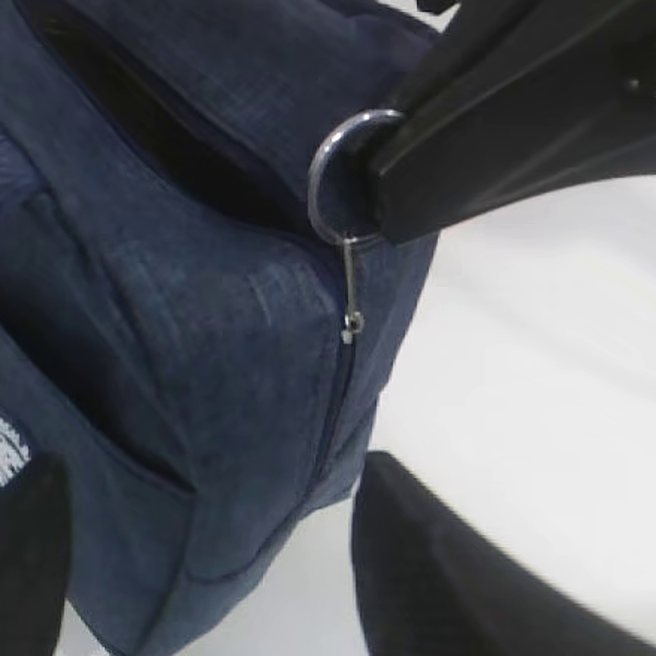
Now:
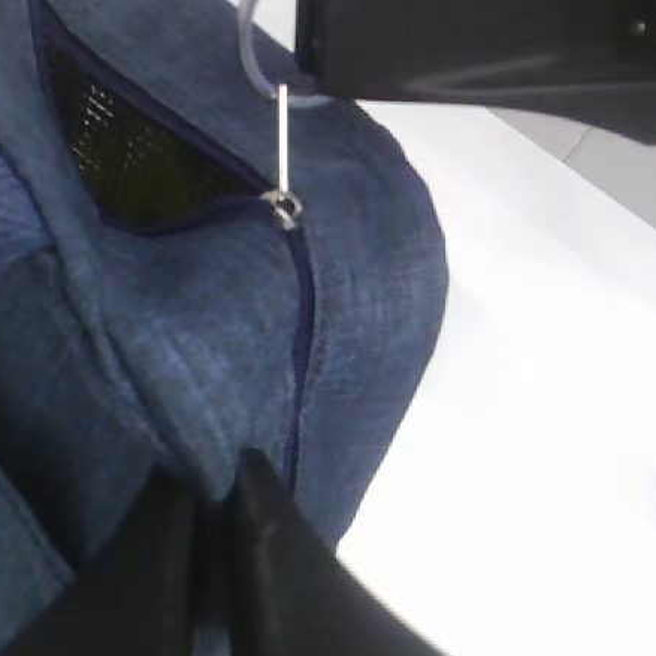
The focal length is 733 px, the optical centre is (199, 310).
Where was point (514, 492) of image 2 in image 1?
[604, 326]
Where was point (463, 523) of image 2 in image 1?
[550, 364]
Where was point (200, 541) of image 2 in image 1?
on the gripper
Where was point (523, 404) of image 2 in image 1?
[611, 239]
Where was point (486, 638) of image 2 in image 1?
[579, 464]
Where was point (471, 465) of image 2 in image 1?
[555, 308]
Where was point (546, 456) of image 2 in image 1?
[638, 286]
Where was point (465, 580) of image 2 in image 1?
[554, 415]
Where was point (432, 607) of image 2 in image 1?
[521, 443]
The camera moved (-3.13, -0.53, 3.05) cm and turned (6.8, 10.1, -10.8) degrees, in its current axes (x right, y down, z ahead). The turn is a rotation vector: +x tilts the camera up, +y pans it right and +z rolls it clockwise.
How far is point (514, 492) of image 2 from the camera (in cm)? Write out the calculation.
In image 1: (604, 326)
Lens distortion: small
With the camera's turn undone = (604, 326) rotated by (-6.8, -10.1, 10.8) degrees = (437, 469)
Parallax in x = 437 - 514 = -77 px
Pixels from centre = 437 - 199 = 238 px
Depth = (focal length * move right - pixels from centre * move ahead) / parallax = (733 * (-3.13) - 238 * 3.05) / (-77) = (-2294.29 - 725.9) / (-77) = -3020.19 / (-77) = 39.2 cm
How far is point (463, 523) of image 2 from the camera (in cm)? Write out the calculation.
In image 1: (550, 364)
Lens distortion: small
With the camera's turn undone = (550, 364) rotated by (-6.8, -10.1, 10.8) degrees = (385, 497)
Parallax in x = 385 - 463 = -78 px
Pixels from centre = 385 - 199 = 186 px
Depth = (focal length * move right - pixels from centre * move ahead) / parallax = (733 * (-3.13) - 186 * 3.05) / (-78) = (-2294.29 - 567.3) / (-78) = -2861.59 / (-78) = 36.7 cm
